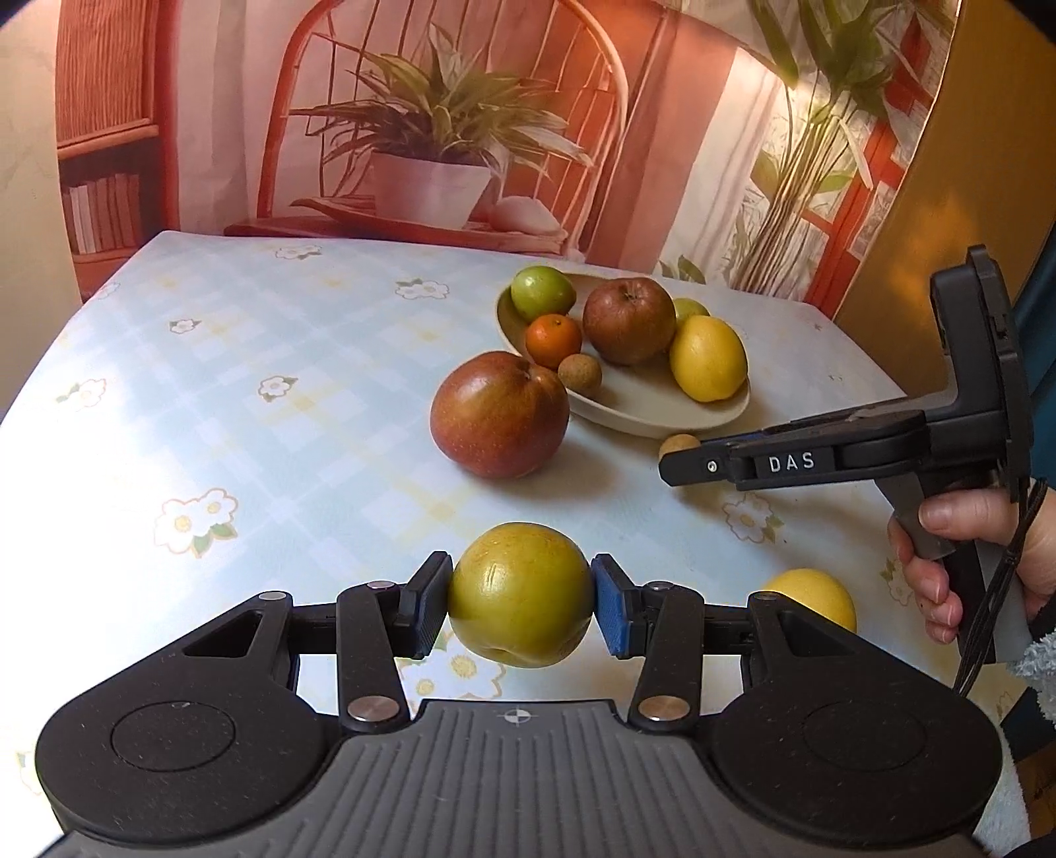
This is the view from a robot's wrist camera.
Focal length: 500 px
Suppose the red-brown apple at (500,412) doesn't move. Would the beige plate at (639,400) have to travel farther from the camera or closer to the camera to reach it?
Closer

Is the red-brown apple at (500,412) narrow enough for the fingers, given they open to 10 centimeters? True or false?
True

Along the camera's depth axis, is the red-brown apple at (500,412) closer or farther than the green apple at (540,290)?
Closer

